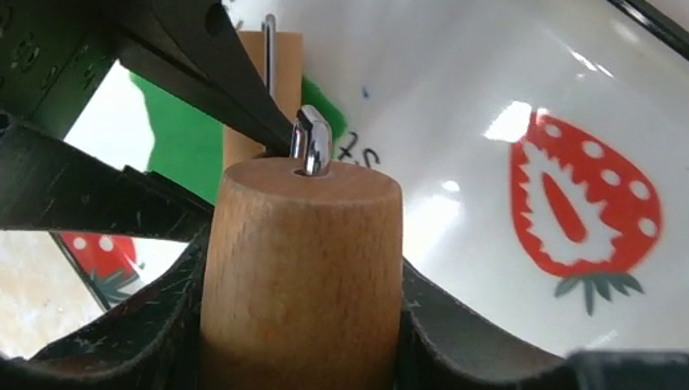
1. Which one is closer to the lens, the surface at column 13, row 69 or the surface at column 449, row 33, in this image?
surface at column 13, row 69
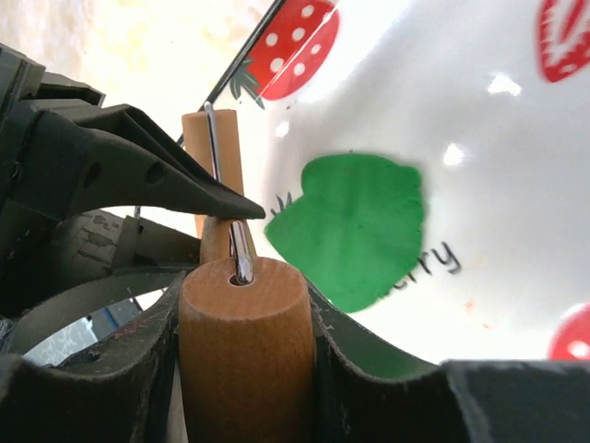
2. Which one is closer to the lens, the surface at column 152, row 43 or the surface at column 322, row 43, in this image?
surface at column 322, row 43
